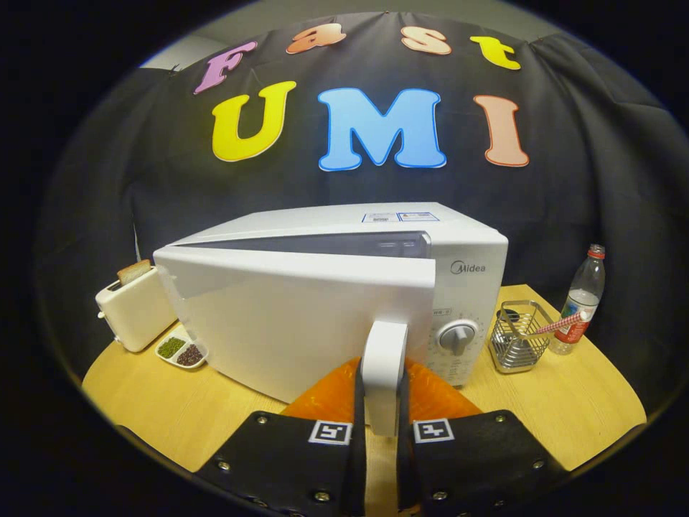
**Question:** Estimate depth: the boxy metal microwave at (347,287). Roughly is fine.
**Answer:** 12 cm.

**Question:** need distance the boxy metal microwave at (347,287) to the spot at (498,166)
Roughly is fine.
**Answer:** 68 cm.

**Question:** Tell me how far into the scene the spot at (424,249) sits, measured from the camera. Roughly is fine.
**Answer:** 17 cm.

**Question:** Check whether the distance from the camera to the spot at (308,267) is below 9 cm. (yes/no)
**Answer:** No.

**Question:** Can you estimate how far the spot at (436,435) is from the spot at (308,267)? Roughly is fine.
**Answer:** 11 cm.

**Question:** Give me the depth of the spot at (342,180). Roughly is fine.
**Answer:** 61 cm.

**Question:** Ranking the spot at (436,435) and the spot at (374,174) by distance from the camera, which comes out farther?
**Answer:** The spot at (374,174).

